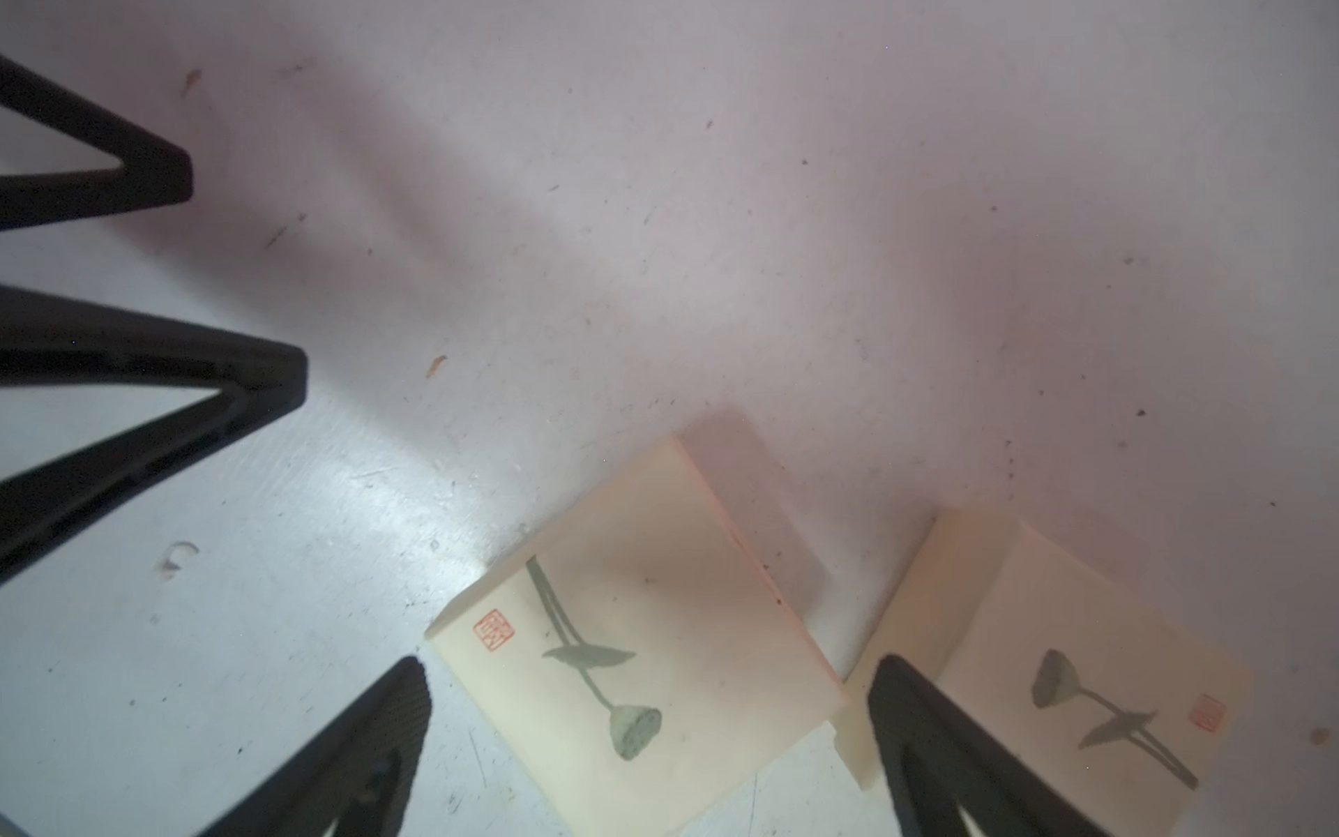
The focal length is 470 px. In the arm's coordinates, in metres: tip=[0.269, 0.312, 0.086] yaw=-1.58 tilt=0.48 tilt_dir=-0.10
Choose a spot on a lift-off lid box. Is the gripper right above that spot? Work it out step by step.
Lift-off lid box: at (636, 637)
Where the gripper would land: (647, 610)
Offset right in the picture ≈ -0.004 m
Offset up in the picture ≈ -0.007 m
Picture right, in the arm's axes = (cos(yaw), sin(yaw)) = (cos(-1.58), sin(-1.58)) = (-0.009, -1.000)
Picture up, in the arm's axes = (-sin(yaw), cos(yaw)) = (1.000, -0.009)
Move = offset right · picture right + offset up · picture up = -0.004 · (-0.009, -1.000) + (-0.007) · (1.000, -0.009) = (-0.007, 0.004) m
Goal = tip + move = (0.269, 0.312) + (-0.007, 0.004) = (0.262, 0.316) m
Length of the move = √((-0.007)² + 0.004²) = 0.008 m
Lined up (within 0.02 m)? 0.008 < 0.02, so yes
